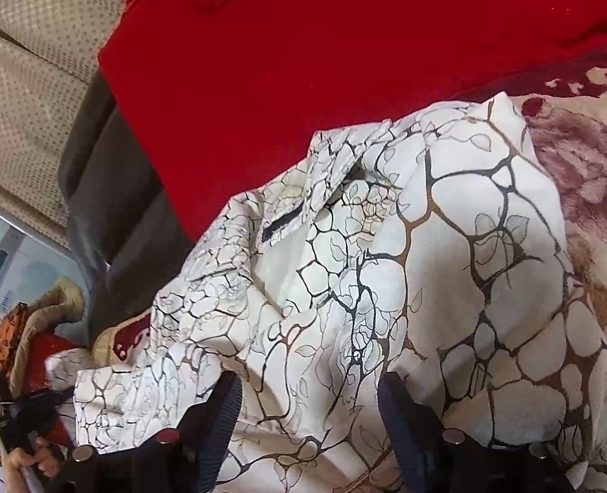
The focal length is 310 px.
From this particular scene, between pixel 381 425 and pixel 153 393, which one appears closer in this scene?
pixel 381 425

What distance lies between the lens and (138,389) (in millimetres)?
267

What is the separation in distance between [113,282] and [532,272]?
82.9 centimetres

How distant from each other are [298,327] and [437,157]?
0.129m

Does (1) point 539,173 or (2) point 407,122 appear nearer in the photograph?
(1) point 539,173

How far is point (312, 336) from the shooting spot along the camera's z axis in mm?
178

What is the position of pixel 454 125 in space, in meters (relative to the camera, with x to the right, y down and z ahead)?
(0.070, -0.060, 0.124)

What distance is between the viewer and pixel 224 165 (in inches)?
15.53

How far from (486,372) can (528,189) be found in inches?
2.59

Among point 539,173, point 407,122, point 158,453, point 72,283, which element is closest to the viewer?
point 158,453

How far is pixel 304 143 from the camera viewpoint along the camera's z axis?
34.9cm

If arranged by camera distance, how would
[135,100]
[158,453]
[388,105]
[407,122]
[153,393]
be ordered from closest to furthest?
1. [158,453]
2. [407,122]
3. [153,393]
4. [388,105]
5. [135,100]

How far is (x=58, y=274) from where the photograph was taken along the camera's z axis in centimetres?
91.8

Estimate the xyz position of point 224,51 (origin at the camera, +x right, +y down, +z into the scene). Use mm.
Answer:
(-106, -272, 347)

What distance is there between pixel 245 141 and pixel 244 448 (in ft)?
1.126

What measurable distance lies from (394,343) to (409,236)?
0.155ft

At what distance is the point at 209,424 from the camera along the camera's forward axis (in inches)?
2.98

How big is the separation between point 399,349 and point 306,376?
7.0 cm

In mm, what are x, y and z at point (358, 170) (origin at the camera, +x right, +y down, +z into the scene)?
(39, -55, 211)

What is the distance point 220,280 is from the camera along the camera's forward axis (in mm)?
276

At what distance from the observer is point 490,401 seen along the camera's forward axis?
70 mm

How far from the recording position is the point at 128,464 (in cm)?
5.7
